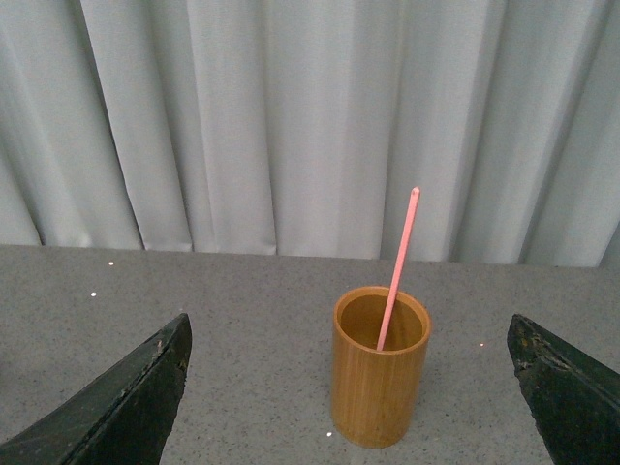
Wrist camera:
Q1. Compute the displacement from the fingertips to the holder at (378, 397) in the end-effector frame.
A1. 4.9 cm right, 20.7 cm down, 13.5 cm forward

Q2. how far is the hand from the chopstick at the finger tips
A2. 25.2 cm

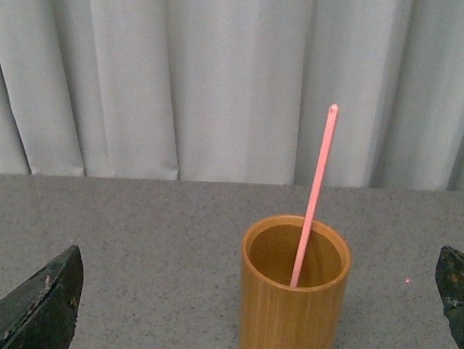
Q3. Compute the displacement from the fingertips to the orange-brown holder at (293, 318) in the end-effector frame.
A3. 4.8 cm right, 18.3 cm down, 13.5 cm forward

